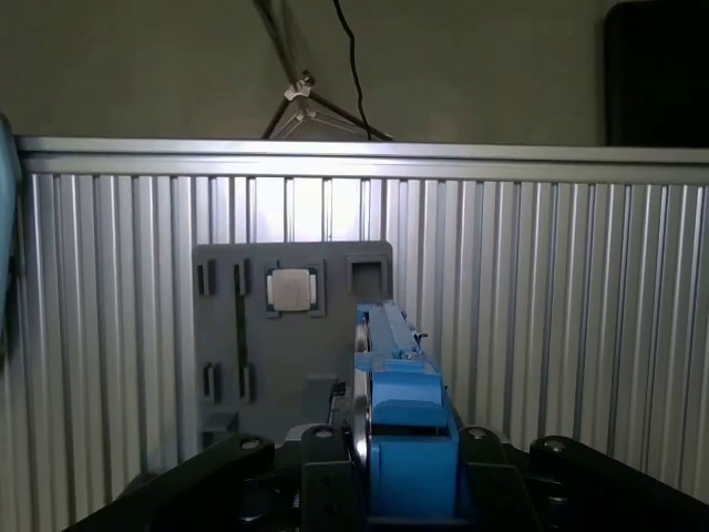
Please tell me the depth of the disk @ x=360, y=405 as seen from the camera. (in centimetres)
Roughly 11.7 centimetres from the viewpoint.
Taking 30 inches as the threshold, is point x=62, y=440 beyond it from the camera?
no
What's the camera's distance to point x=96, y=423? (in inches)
Roughly 18.2 inches.
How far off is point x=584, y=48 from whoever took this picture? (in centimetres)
122.4 centimetres or so.
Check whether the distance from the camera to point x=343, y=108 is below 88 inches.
yes
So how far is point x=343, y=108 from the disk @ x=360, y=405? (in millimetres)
1177 millimetres or so.
